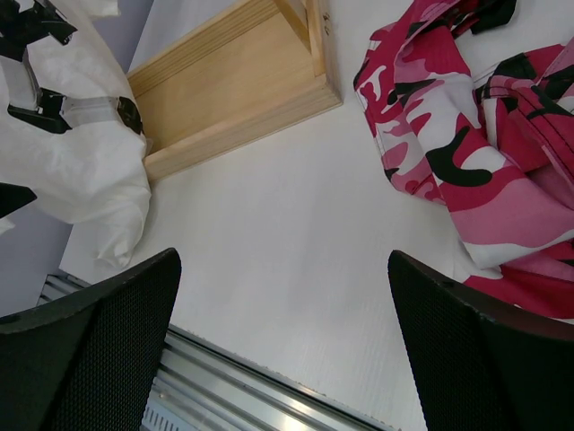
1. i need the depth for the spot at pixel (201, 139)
The spot at pixel (201, 139) has a depth from the camera of 523 mm.
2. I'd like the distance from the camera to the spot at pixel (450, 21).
The z-distance from the camera to the spot at pixel (450, 21) is 392 mm.
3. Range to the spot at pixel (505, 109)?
From the viewpoint of this photo, the spot at pixel (505, 109) is 267 mm away.
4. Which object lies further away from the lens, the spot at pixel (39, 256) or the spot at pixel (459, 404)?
As for the spot at pixel (39, 256) and the spot at pixel (459, 404), the farther away is the spot at pixel (39, 256).
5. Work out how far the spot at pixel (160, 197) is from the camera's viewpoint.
From the viewpoint of this photo, the spot at pixel (160, 197) is 620 mm away.
